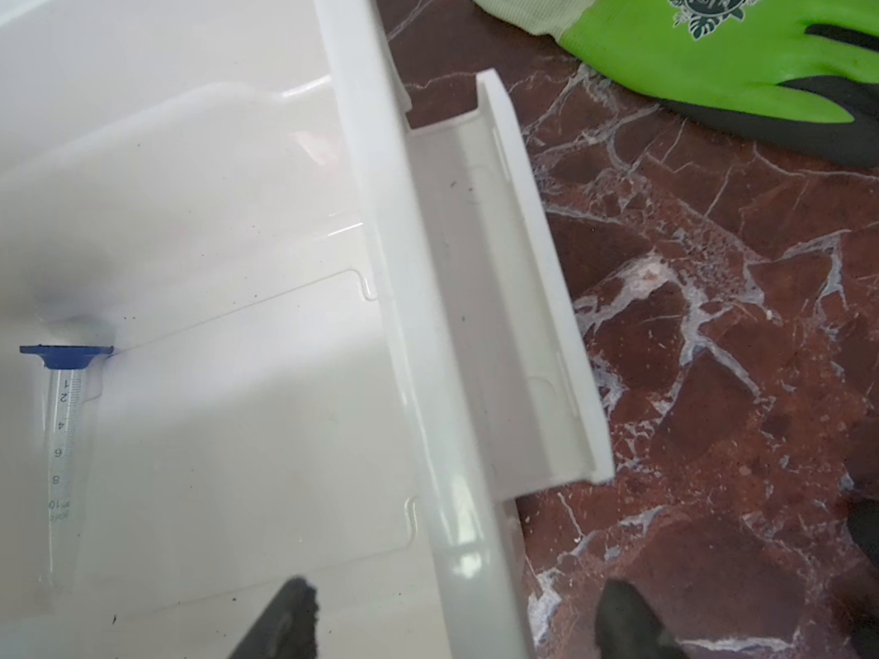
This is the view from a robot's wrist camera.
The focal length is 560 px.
(1) Does forward motion of 7 cm put the gripper's fingertips on the far side of the point level with the white plastic tub seen at (126, 160)?
Solution: No
(2) Would moving the white plastic tub seen at (126, 160) left or right bring it to the horizontal centre of the image?
Solution: Right
